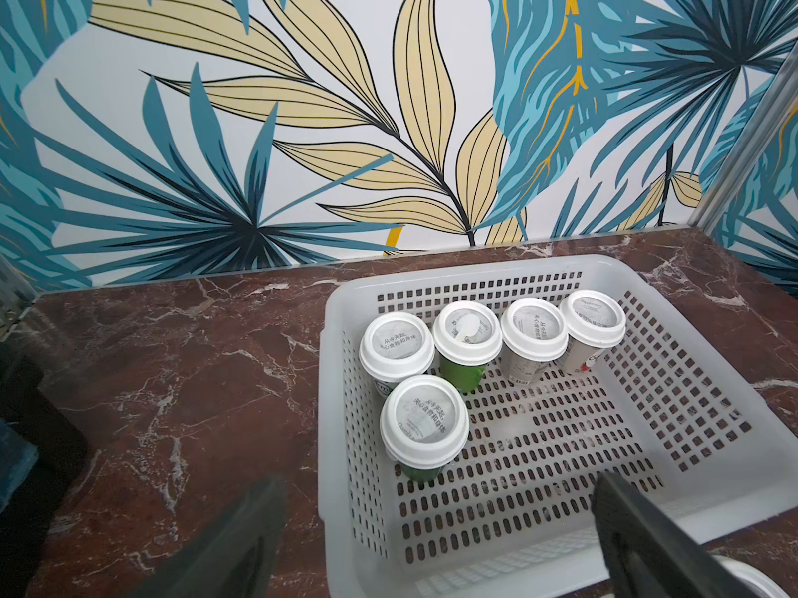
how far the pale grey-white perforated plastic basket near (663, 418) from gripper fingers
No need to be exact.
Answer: 14 in away.
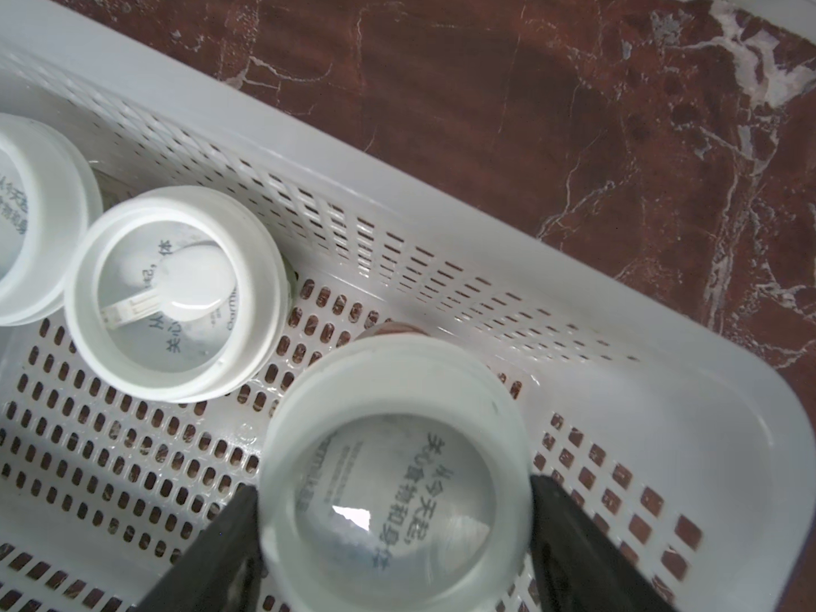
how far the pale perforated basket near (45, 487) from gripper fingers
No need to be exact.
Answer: 9 in away.
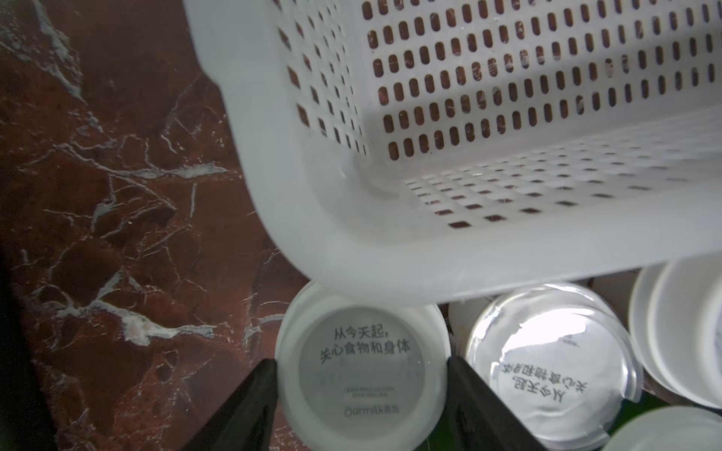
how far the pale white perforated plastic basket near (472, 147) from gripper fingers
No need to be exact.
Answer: 5 in away.
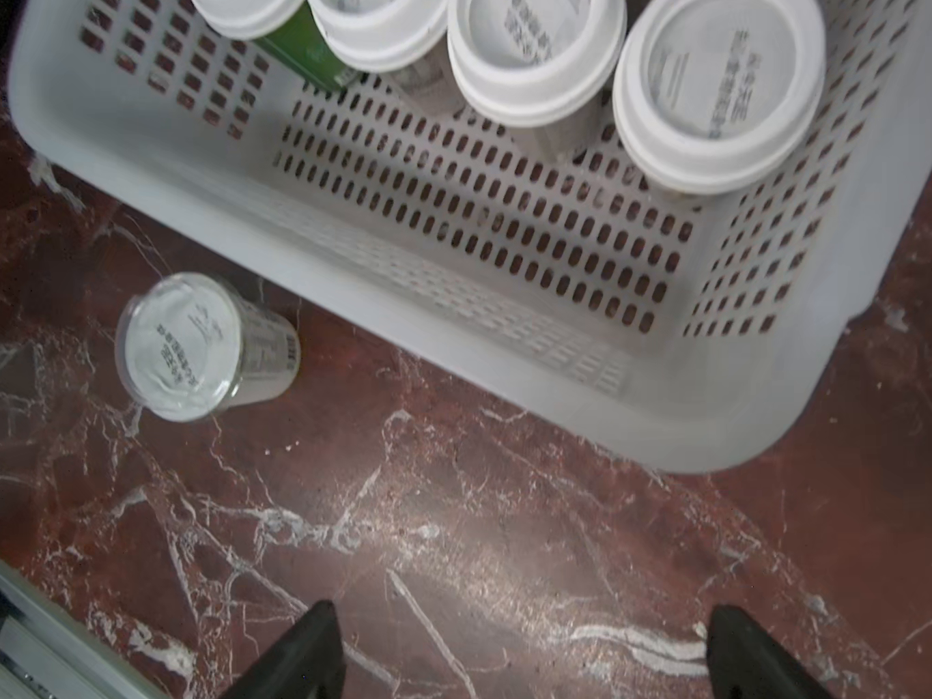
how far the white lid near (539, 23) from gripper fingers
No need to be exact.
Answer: 8 in away.
